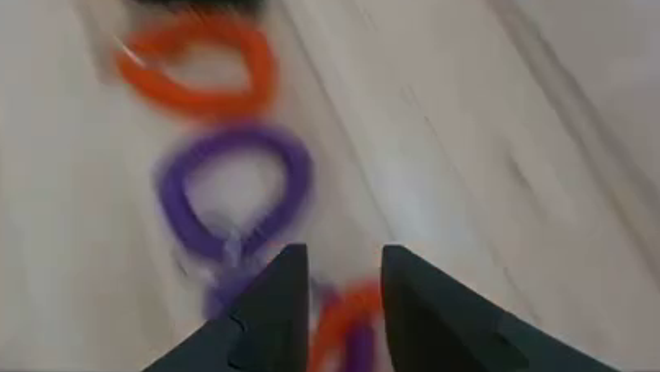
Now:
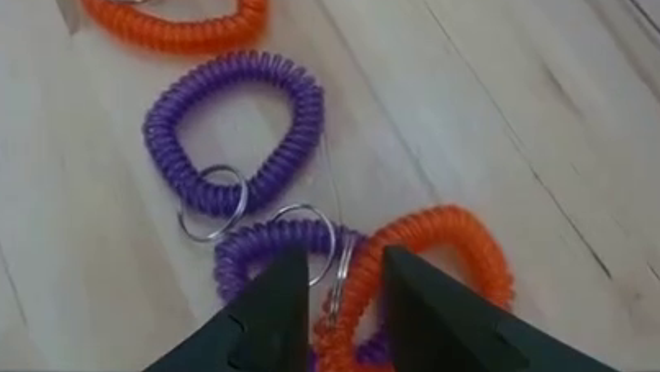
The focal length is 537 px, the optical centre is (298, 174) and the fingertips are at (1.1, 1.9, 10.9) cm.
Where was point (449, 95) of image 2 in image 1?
[425, 175]
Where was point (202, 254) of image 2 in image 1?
[193, 291]
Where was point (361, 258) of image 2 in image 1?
[333, 304]
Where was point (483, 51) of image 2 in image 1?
[458, 139]
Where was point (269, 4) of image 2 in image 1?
[275, 78]
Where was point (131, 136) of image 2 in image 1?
[142, 180]
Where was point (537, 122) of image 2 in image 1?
[500, 207]
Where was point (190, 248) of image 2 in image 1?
[183, 284]
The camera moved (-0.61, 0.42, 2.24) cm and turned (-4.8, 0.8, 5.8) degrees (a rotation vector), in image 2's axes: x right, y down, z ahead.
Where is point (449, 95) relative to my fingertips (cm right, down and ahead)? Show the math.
Match in image 1: (425, 175)
Lens distortion: small
Corrected for the turn = (425, 175) rotated by (4.8, -0.8, -5.8) degrees = (415, 118)
Disparity in x = 415 - 449 = -34 px
Pixels from centre = 415 - 298 = 117 px
Depth = (focal length * move right - pixels from centre * move ahead) / disparity = (537 * (-0.61) - 117 * 2.24) / (-34) = (-327.57 - 262.08) / (-34) = -589.65 / (-34) = 17.3 cm
Right of the camera = (x - centre x) * depth / focal length = (449 - 298) * 17.3 / 537 = 4.9 cm
Down from the camera = (y - centre y) * depth / focal length = (95 - 174) * 17.3 / 537 = -2.5 cm
From the fingertips = (right, down, depth) - fingertips = (4.9, -2.5, 17.3) - (1.1, 1.9, 10.9) = (3.8, -4.4, 6.4) cm
Between the fingers? no
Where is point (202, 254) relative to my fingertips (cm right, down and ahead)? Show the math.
Match in image 1: (193, 291)
Lens distortion: small
Corrected for the turn = (193, 291) rotated by (4.8, -0.8, -5.8) degrees = (197, 255)
Disparity in x = 197 - 202 = -5 px, too small to triangulate
Estimated depth: about 15.4 cm
Right of the camera = (x - centre x) * depth / focal length = (202 - 298) * 15.4 / 537 = -2.8 cm
Down from the camera = (y - centre y) * depth / focal length = (254 - 174) * 15.4 / 537 = 2.3 cm
From the fingertips = (right, down, depth) - fingertips = (-2.8, 2.3, 15.4) - (1.1, 1.9, 10.9) = (-3.9, 0.4, 4.5) cm
Between the fingers? no
